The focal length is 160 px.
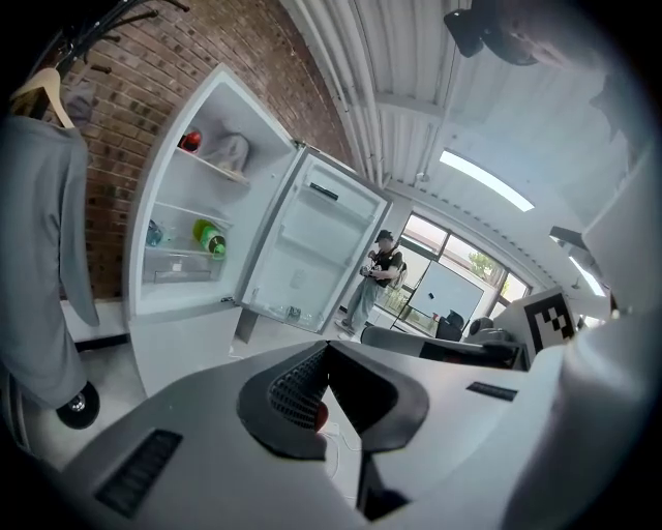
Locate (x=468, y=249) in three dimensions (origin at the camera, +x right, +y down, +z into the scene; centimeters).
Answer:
(301.0, -32.1, 274.4)

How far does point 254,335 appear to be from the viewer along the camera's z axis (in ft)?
4.61

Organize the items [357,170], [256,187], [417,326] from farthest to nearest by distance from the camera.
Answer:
[417,326], [357,170], [256,187]

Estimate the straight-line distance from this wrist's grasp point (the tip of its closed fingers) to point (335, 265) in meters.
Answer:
0.62

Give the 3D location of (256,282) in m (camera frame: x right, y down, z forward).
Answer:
(-0.332, 0.078, 0.665)

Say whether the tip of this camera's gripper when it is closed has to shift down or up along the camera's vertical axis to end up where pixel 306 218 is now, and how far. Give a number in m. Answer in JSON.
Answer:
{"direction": "up", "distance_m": 0.250}

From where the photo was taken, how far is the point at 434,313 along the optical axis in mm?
2369

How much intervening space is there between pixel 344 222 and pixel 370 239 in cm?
15.2

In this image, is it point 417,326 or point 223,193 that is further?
point 417,326

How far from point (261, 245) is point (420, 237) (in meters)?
3.31

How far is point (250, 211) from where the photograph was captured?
0.67 metres

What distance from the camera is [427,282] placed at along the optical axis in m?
2.45

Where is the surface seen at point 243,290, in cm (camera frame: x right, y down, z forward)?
(-40.0, 11.9, 66.9)

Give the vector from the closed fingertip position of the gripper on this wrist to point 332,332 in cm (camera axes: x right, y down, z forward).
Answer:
(3.7, 101.2, 221.7)

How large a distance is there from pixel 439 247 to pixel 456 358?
3644mm

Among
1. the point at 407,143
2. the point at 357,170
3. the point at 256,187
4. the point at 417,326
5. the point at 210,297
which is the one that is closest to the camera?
the point at 210,297

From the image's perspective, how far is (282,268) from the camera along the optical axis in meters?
0.68

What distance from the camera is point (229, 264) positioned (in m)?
0.71

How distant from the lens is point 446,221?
8.623 ft

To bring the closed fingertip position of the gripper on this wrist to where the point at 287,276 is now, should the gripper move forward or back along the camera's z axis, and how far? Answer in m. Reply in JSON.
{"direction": "forward", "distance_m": 0.585}

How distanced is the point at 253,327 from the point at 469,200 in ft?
11.77

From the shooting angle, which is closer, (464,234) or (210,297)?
(210,297)

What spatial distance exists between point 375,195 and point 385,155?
85.02 inches

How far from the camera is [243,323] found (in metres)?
1.25

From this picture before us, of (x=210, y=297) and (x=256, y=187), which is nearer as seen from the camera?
(x=210, y=297)

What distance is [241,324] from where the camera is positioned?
125.1cm

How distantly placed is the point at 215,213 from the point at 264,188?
36.5 cm
